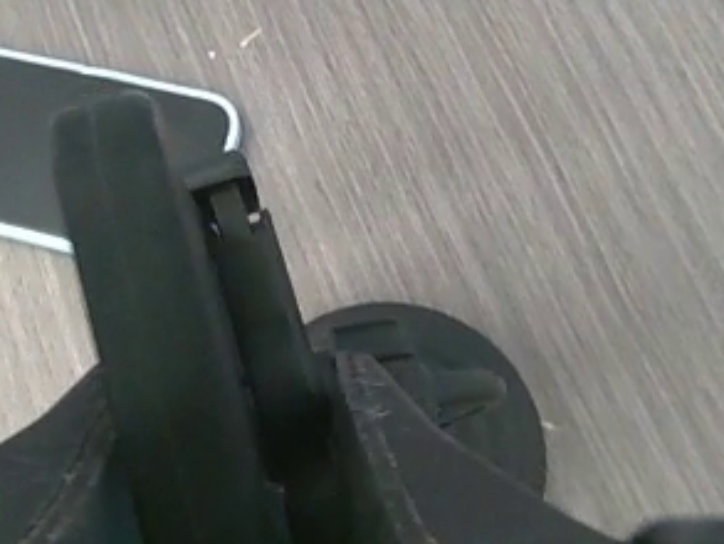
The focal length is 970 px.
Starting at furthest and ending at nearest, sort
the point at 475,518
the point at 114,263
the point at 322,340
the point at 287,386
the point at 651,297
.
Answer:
the point at 651,297 > the point at 322,340 > the point at 287,386 > the point at 114,263 > the point at 475,518

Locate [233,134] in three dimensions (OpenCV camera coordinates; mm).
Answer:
(-51, -54, 378)

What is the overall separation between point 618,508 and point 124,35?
0.268 m

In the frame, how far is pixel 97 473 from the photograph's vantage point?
91 mm

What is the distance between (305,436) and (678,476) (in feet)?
0.876

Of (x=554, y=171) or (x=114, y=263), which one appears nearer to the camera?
(x=114, y=263)

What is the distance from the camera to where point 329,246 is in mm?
379

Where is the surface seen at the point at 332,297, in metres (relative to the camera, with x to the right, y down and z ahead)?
(-0.012, 0.010, 0.374)

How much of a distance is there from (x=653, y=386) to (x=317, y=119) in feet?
0.536

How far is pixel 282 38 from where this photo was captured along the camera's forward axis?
0.399 m

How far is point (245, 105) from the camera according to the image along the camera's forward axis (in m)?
0.392

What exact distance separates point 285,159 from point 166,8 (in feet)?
0.280

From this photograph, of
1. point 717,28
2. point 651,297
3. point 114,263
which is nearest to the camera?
point 114,263

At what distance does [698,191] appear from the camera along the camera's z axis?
38.5 centimetres

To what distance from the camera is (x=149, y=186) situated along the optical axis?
0.108 metres

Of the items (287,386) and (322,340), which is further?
(322,340)

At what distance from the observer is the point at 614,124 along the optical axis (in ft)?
1.281

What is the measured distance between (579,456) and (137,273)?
284 mm

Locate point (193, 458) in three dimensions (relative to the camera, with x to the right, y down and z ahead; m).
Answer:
(-0.018, 0.020, 0.104)

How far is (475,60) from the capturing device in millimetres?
397

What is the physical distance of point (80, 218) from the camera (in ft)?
0.344

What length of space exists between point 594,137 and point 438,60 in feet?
0.225
